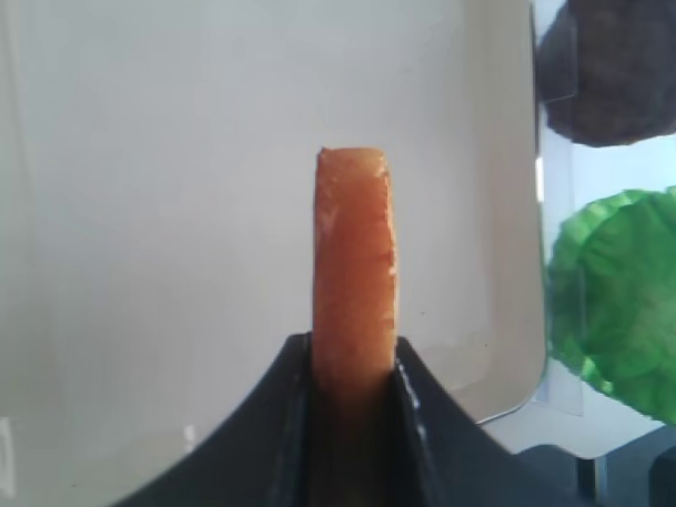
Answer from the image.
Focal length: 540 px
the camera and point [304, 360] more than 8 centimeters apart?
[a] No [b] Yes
[b] Yes

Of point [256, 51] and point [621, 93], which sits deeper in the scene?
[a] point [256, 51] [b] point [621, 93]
[b] point [621, 93]

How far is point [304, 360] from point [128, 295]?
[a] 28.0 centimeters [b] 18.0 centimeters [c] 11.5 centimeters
[c] 11.5 centimeters

